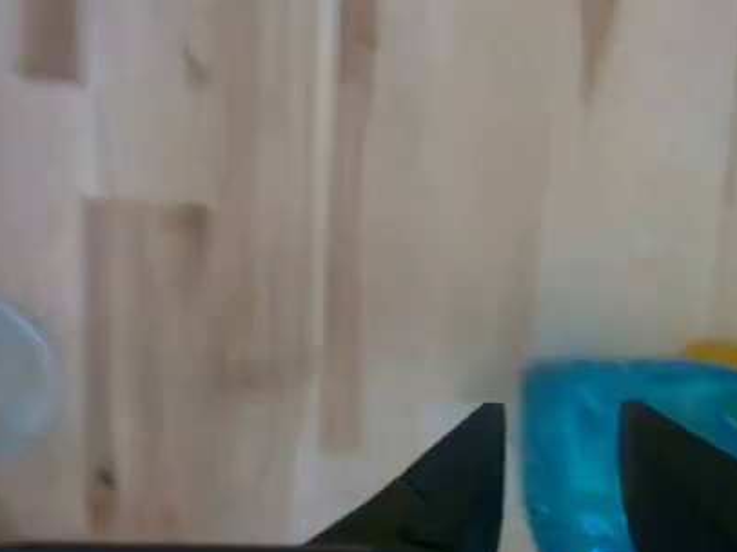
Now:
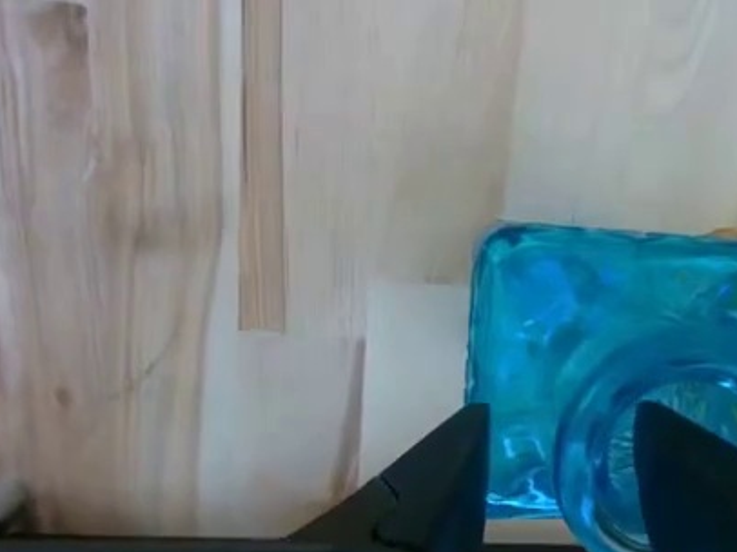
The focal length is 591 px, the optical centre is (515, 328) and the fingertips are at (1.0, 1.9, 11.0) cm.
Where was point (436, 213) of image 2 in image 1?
[478, 350]
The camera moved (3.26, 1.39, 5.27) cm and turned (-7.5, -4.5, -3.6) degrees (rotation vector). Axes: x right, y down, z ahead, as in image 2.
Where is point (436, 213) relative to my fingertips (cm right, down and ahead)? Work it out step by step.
Match in image 1: (478, 350)
Lens distortion: small
Corrected for the turn = (478, 350) rotated by (7.5, 4.5, 3.6) degrees = (526, 272)
Disparity in x = 526 - 436 = 90 px
Pixels from centre = 526 - 515 = 11 px
Depth = (focal length * move right - pixels from centre * move ahead) / disparity = (591 * 3.26 - 11 * 5.27) / 90 = (1926.66 - 57.97) / 90 = 1868.69 / 90 = 20.8 cm
Right of the camera = (x - centre x) * depth / focal length = (436 - 515) * 20.8 / 591 = -2.8 cm
Down from the camera = (y - centre y) * depth / focal length = (213 - 328) * 20.8 / 591 = -4.0 cm
From the fingertips = (right, down, depth) - fingertips = (-2.8, -4.0, 20.8) - (1.0, 1.9, 11.0) = (-3.8, -5.9, 9.8) cm
Would the fingertips close on that exact spot? no
